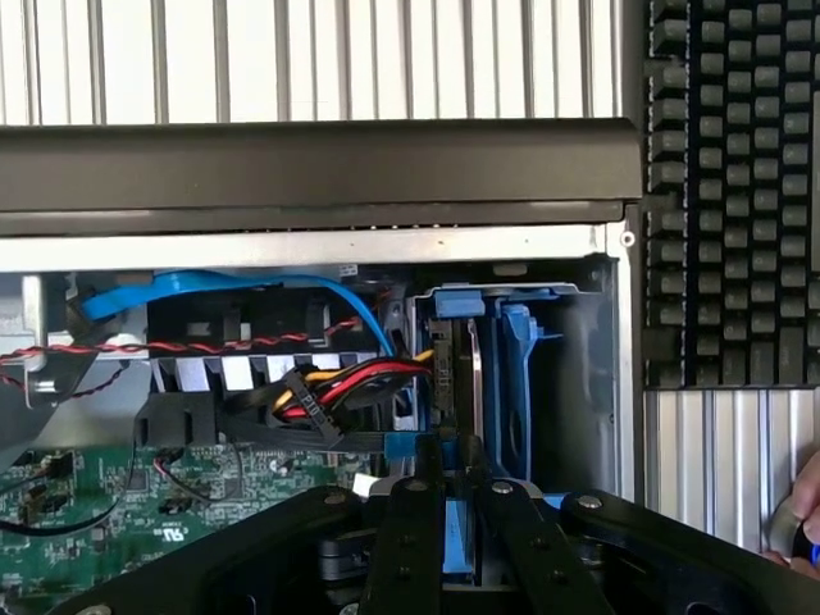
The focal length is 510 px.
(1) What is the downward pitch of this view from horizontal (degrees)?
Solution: 87 degrees
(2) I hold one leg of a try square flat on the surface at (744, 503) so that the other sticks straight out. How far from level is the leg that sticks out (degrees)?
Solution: 90 degrees
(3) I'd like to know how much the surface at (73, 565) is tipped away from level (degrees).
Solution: 2 degrees
